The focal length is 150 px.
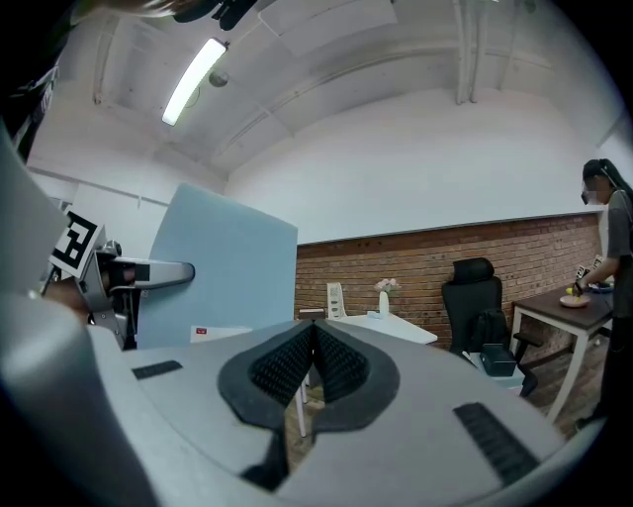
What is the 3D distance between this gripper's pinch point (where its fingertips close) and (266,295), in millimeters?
150

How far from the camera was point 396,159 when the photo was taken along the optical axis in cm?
115.0

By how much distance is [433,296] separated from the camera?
1.00 metres

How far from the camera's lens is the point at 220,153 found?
205.5cm

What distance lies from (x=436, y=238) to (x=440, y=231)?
69 mm

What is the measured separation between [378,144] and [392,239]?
958 mm

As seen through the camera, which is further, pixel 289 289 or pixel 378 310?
pixel 378 310

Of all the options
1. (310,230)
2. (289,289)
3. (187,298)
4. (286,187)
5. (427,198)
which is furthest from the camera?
(286,187)

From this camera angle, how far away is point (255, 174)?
84.01 inches

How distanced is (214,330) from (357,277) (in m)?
1.30

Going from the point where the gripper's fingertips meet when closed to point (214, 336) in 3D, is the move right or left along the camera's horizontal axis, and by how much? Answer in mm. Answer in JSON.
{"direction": "left", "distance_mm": 132}

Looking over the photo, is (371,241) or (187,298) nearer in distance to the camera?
(187,298)

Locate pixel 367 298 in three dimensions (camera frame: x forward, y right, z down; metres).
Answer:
(1.274, 0.467, 0.453)

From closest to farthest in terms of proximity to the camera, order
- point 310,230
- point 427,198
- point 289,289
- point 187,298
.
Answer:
point 187,298 → point 289,289 → point 427,198 → point 310,230

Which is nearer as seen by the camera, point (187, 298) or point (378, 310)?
point (187, 298)

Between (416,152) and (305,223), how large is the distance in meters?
1.28

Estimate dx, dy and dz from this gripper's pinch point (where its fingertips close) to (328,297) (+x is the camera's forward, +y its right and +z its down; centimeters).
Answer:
(88.4, 9.5, 28.3)

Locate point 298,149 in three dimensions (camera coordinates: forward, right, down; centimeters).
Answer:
(175.0, -23.5, -131.9)

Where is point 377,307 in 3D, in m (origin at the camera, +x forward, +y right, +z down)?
(1.220, 0.546, 0.523)

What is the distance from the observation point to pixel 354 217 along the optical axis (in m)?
1.29

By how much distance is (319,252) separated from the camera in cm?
157.3

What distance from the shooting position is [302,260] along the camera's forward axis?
1.67 metres

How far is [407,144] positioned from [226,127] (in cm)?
245.9

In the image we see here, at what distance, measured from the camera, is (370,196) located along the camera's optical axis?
1240 millimetres

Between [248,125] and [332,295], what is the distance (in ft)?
8.04

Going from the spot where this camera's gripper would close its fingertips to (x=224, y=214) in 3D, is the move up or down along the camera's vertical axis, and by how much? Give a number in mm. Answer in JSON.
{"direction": "up", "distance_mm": 106}

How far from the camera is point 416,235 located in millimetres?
1129
